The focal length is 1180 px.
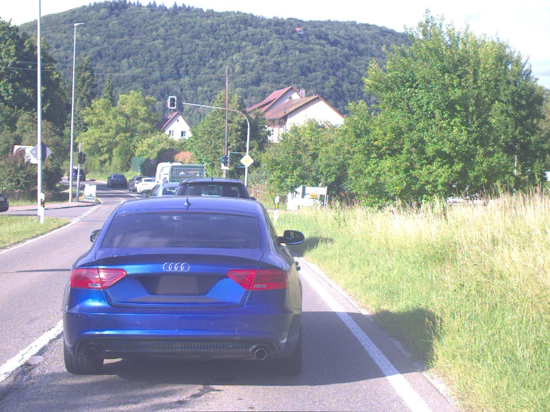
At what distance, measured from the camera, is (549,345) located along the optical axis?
9.70 m

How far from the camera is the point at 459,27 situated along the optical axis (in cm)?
3725

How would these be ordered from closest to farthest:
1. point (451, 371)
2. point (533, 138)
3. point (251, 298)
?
point (251, 298) < point (451, 371) < point (533, 138)

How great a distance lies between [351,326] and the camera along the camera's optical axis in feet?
41.2

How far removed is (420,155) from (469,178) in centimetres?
172

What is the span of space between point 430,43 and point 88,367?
30.3 meters

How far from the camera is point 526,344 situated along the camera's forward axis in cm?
939

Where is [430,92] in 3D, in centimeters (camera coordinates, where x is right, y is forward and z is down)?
(467, 3551, -341)

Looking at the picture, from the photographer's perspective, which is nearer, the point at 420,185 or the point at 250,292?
the point at 250,292

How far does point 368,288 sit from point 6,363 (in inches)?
278

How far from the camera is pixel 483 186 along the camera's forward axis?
122 ft

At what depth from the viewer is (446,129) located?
35.1 m

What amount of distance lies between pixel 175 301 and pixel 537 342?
10.5ft

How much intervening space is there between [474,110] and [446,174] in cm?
232

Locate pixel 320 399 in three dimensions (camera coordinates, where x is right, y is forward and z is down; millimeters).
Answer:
(318, 8312, 1357)

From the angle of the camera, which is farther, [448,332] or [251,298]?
[448,332]

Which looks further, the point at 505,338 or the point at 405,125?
the point at 405,125

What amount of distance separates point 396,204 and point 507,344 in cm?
2560

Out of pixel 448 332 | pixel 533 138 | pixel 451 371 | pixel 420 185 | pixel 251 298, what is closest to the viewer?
pixel 251 298

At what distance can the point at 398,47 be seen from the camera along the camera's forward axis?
37.1 m

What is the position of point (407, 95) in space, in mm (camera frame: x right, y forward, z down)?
(4106, 36575, -3395)

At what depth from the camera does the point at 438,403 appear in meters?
8.26

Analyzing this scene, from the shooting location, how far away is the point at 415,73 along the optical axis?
36288mm
